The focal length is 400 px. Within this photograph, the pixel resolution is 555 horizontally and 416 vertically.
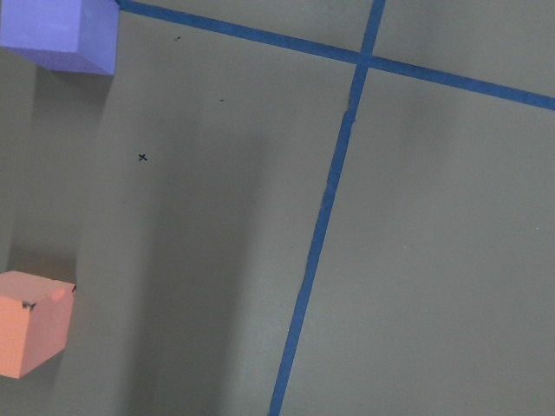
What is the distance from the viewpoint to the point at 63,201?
0.353 m

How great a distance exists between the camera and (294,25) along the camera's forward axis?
33.9 centimetres

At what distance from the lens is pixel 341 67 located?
1.115 ft

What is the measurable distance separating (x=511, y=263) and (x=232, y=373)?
0.260 meters

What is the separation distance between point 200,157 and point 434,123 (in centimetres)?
20.1

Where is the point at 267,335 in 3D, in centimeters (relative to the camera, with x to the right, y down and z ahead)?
(-1.0, 11.4, 35.4)

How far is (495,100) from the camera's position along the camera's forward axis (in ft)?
1.105

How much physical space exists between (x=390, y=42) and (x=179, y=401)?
0.364 m

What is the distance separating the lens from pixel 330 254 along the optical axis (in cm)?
34.8

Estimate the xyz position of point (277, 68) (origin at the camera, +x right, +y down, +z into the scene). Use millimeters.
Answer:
(-1, -118, 342)

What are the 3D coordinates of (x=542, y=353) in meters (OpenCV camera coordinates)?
(0.229, 0.127, 0.346)

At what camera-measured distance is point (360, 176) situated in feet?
1.128

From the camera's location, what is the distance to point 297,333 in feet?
1.157

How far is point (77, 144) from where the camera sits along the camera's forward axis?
0.351 m

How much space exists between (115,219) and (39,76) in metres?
0.141

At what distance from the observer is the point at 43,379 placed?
1.188 feet

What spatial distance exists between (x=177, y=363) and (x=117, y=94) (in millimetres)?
242

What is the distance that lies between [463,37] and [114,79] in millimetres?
298
